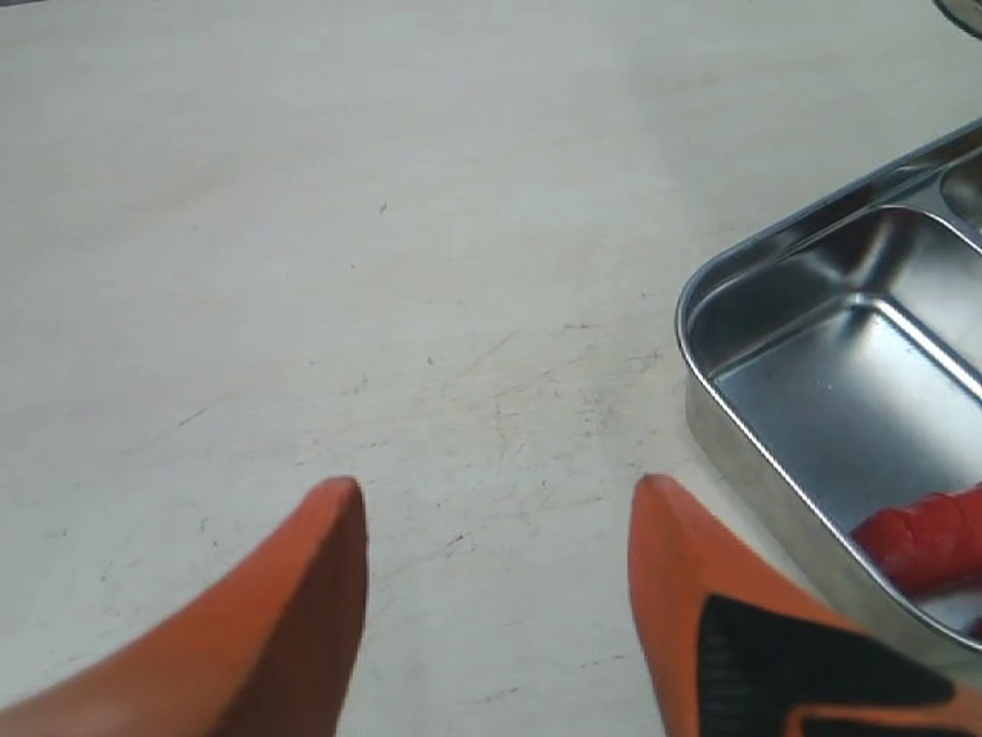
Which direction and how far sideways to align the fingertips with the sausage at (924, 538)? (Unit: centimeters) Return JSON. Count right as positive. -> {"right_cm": 13.5}
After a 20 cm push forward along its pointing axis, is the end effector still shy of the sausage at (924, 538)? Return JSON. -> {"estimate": false}
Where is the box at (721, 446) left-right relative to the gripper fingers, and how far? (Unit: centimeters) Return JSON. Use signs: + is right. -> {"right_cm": 8.0}
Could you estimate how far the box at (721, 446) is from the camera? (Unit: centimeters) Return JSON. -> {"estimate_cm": 26.6}
